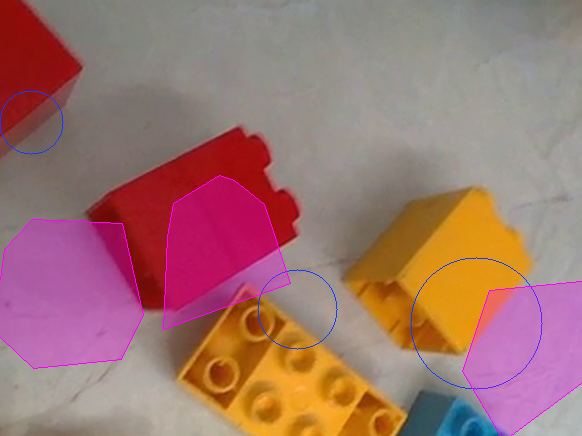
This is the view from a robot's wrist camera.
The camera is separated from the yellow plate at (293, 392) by 18.7cm.
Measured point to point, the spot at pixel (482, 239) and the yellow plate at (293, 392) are 7.0cm apart.
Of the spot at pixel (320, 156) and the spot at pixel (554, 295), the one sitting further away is the spot at pixel (554, 295).
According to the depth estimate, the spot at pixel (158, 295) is 17.6cm from the camera.
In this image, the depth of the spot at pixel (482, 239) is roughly 20.4cm.
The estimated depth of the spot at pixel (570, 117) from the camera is 26.7cm.
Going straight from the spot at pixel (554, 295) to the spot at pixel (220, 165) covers 14.5cm.
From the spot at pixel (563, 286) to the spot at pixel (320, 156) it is 10.6cm.
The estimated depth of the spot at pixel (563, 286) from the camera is 25.7cm.
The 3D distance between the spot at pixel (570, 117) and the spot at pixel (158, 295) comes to 17.4cm.
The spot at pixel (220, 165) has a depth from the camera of 17.3cm.
